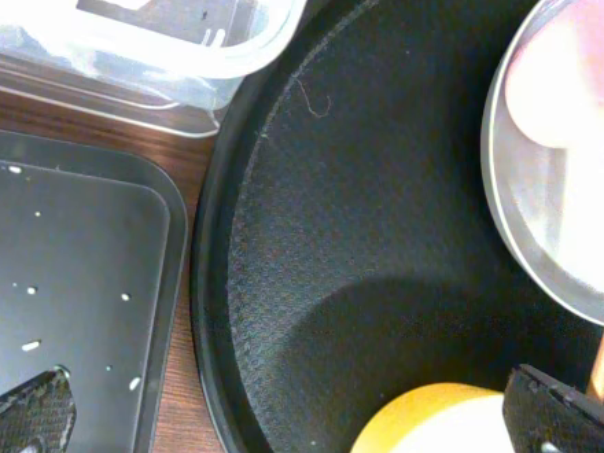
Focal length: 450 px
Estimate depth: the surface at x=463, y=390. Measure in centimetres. 21.0 cm
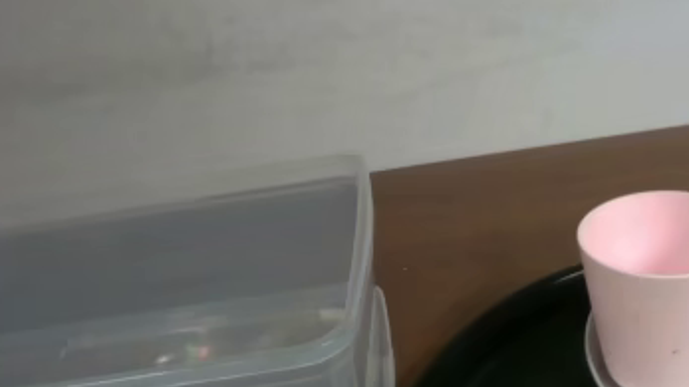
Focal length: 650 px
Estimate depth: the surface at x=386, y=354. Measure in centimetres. 36.8 cm
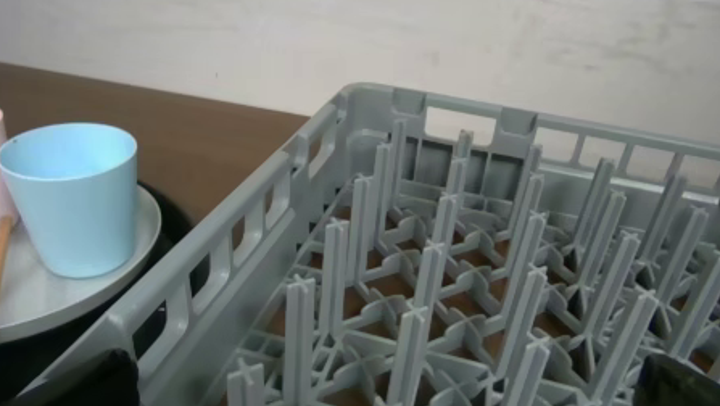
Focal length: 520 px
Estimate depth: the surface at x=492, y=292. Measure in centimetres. 36.8 cm
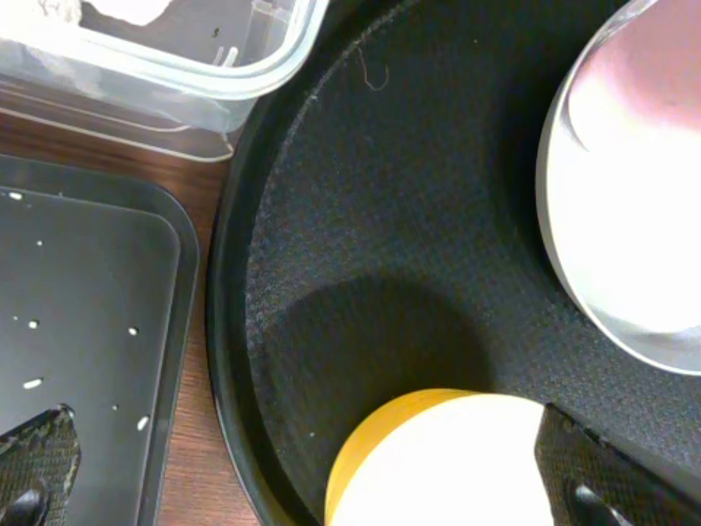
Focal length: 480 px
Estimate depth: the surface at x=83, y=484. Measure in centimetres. 18.7 cm
